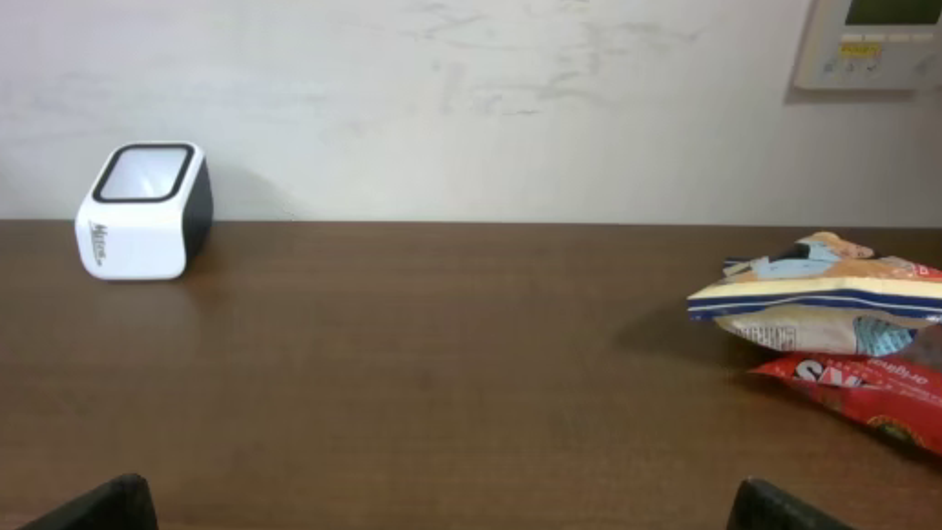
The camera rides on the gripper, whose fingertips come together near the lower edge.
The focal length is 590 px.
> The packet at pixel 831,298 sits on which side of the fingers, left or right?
Should be right.
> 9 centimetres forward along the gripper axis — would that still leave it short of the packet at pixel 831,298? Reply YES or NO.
YES
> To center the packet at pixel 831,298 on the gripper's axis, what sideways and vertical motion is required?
You'd move 19.7 centimetres right and 5.6 centimetres down.
